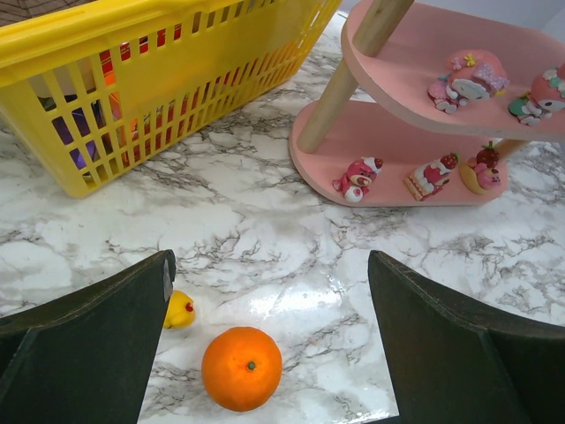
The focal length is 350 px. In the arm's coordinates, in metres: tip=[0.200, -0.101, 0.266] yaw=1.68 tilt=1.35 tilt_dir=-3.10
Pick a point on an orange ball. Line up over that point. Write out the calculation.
Orange ball: at (242, 361)
Where the gripper would land: (205, 336)
Gap right in the image ≈ 0.027 m
Gap up in the image ≈ -0.028 m
Image right, in the arm's axes = (cos(yaw), sin(yaw)) = (cos(1.68), sin(1.68)) = (-0.109, 0.994)
Image up, in the arm's axes = (-sin(yaw), cos(yaw)) = (-0.994, -0.109)
Move = gap right × image right + gap up × image up = 0.027 × (-0.109, 0.994) + (-0.028) × (-0.994, -0.109) = (0.025, 0.030) m
New position = tip + move = (0.200, -0.101) + (0.025, 0.030) = (0.225, -0.071) m
Distance to move = √(0.025² + 0.030²) = 0.039 m
Lined up before the move (within 0.02 m)? 0.039 ≥ 0.02, so no
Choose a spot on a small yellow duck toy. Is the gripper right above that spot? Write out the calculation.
Small yellow duck toy: at (181, 314)
Where the gripper would land: (205, 336)
Gap right in the image ≈ -0.029 m
Gap up in the image ≈ 0.012 m
Image right, in the arm's axes = (cos(yaw), sin(yaw)) = (cos(1.68), sin(1.68)) = (-0.109, 0.994)
Image up, in the arm's axes = (-sin(yaw), cos(yaw)) = (-0.994, -0.109)
Move = gap right × image right + gap up × image up = -0.029 × (-0.109, 0.994) + 0.012 × (-0.994, -0.109) = (-0.009, -0.030) m
New position = tip + move = (0.200, -0.101) + (-0.009, -0.030) = (0.191, -0.131) m
Distance to move = √((-0.009)² + (-0.030)²) = 0.031 m
Lined up (within 0.02 m)? 0.031 ≥ 0.02, so no
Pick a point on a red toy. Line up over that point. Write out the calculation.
Red toy: at (362, 172)
Where the gripper would land: (205, 336)
Gap right in the image ≈ 0.161 m
Gap up in the image ≈ 0.188 m
Image right, in the arm's axes = (cos(yaw), sin(yaw)) = (cos(1.68), sin(1.68)) = (-0.109, 0.994)
Image up, in the arm's axes = (-sin(yaw), cos(yaw)) = (-0.994, -0.109)
Move = gap right × image right + gap up × image up = 0.161 × (-0.109, 0.994) + 0.188 × (-0.994, -0.109) = (-0.204, 0.140) m
New position = tip + move = (0.200, -0.101) + (-0.204, 0.140) = (-0.004, 0.039) m
Distance to move = √((-0.204)² + 0.140²) = 0.247 m
Lined up before the move (within 0.02 m)? 0.247 ≥ 0.02, so no
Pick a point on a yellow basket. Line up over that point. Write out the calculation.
Yellow basket: at (109, 81)
Where the gripper would land: (205, 336)
Gap right in the image ≈ -0.107 m
Gap up in the image ≈ 0.156 m
Image right, in the arm's axes = (cos(yaw), sin(yaw)) = (cos(1.68), sin(1.68)) = (-0.109, 0.994)
Image up, in the arm's axes = (-sin(yaw), cos(yaw)) = (-0.994, -0.109)
Move = gap right × image right + gap up × image up = -0.107 × (-0.109, 0.994) + 0.156 × (-0.994, -0.109) = (-0.143, -0.123) m
New position = tip + move = (0.200, -0.101) + (-0.143, -0.123) = (0.057, -0.224) m
Distance to move = √((-0.143)² + (-0.123)²) = 0.189 m
Lined up before the move (within 0.02 m)? 0.189 ≥ 0.02, so no
